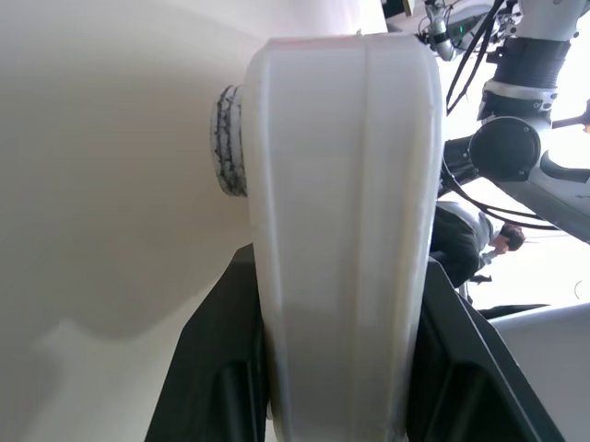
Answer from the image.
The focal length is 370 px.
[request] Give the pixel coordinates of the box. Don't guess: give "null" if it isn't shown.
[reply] column 341, row 230
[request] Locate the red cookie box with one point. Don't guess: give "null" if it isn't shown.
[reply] null
